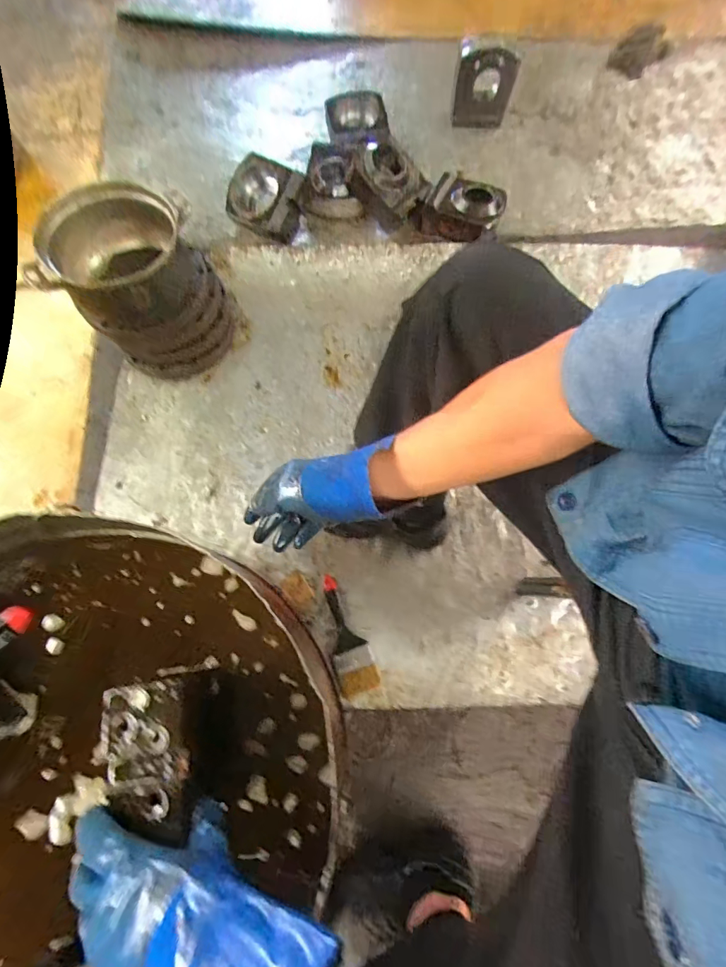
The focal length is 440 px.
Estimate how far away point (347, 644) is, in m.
0.764
